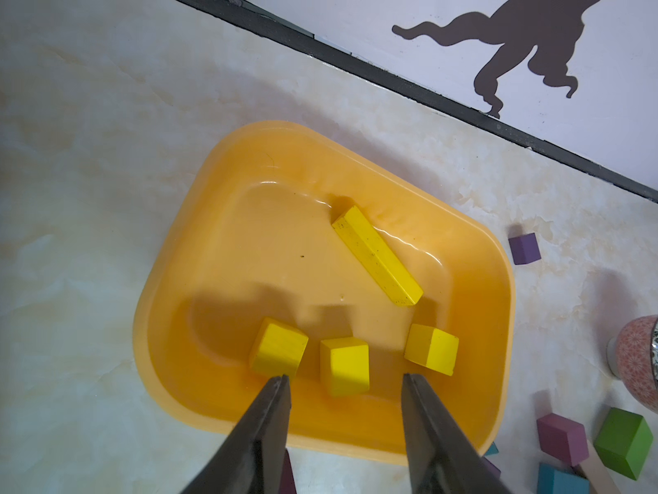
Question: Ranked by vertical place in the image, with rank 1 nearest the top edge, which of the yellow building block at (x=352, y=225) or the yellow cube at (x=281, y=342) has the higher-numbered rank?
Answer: the yellow cube

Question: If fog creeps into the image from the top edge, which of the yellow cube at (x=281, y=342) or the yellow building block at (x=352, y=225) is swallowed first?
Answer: the yellow building block

